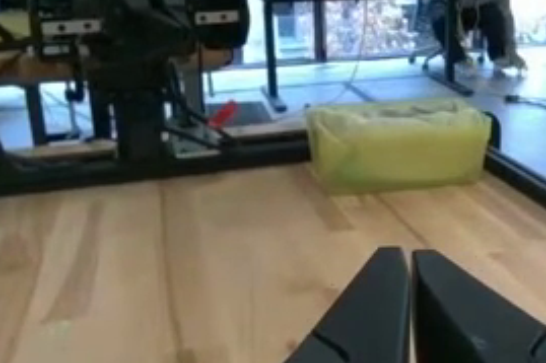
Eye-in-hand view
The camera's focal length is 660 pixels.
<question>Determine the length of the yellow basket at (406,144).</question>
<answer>18.1 centimeters</answer>
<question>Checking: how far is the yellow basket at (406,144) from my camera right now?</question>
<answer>67.3 centimeters</answer>
